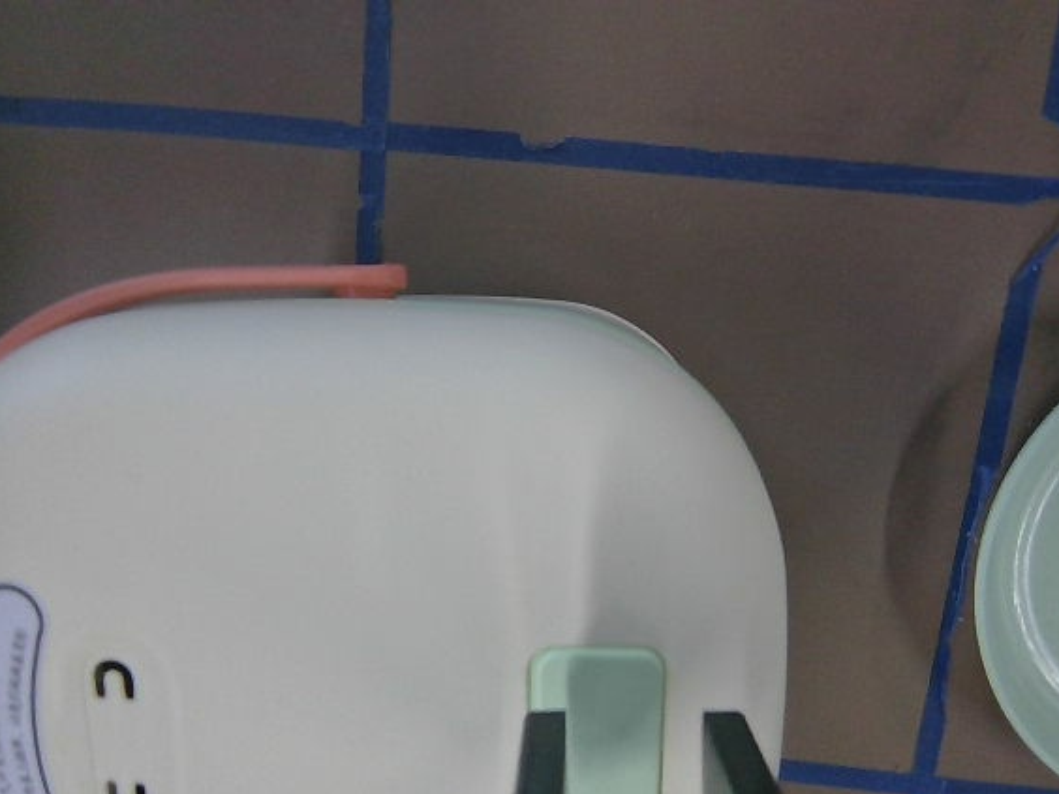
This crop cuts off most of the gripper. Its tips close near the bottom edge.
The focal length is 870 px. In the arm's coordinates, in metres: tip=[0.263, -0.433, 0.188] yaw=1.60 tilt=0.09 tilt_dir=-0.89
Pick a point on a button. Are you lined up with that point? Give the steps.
Button: at (598, 753)
Going straight down, the gripper lands at: (635, 759)
Gap right in the picture ~ -0.007 m
Gap up in the picture ~ 0.001 m
Picture right, in the arm's axes = (cos(yaw), sin(yaw)) = (cos(1.60), sin(1.60)) = (-0.029, 1.000)
Picture up, in the arm's axes = (-sin(yaw), cos(yaw)) = (-1.000, -0.029)
Move = gap right * picture right + gap up * picture up = -0.007 * (-0.029, 1.000) + 0.001 * (-1.000, -0.029) = (-0.001, -0.007) m
New position = tip + move = (0.263, -0.433) + (-0.001, -0.007) = (0.262, -0.440) m
Length of the move = sqrt((-0.001)**2 + (-0.007)**2) = 0.007 m
Lined up (within 0.02 m)? 0.007 < 0.02, so yes
